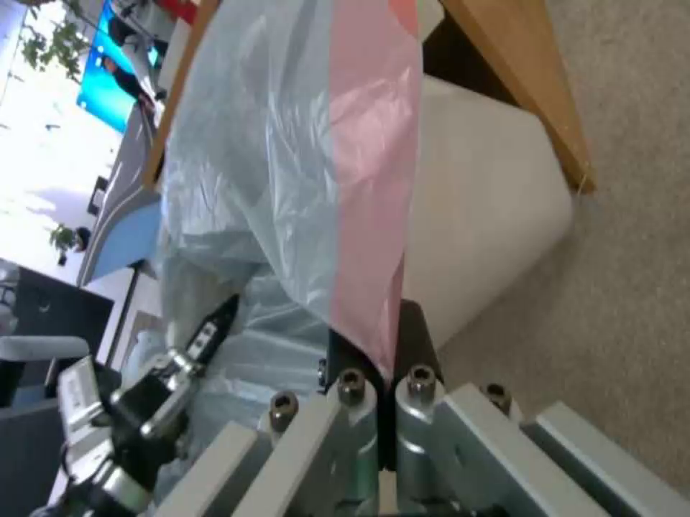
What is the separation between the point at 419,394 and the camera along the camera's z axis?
3.64 inches

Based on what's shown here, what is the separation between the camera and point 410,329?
0.383 ft

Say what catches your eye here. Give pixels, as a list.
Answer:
- trash can (482, 216)

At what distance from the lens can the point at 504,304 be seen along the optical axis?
0.500 metres

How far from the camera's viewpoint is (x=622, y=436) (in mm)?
340

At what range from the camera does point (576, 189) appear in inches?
17.78
